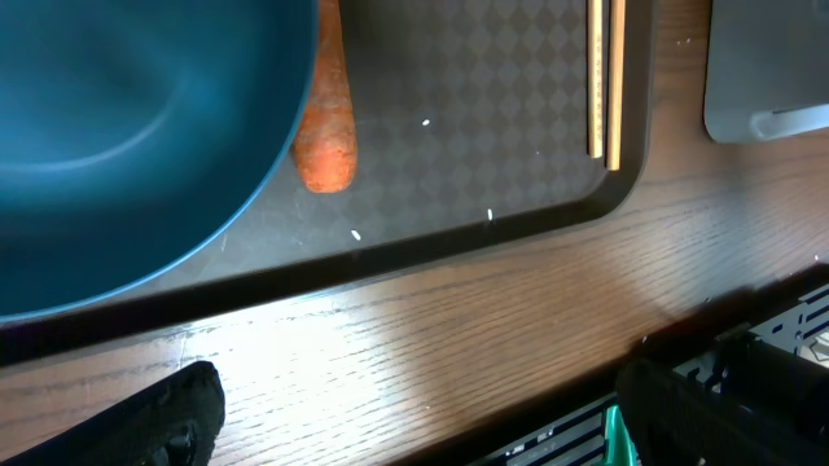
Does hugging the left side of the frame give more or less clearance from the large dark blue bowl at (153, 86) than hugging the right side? less
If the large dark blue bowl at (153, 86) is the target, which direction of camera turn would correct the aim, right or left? left
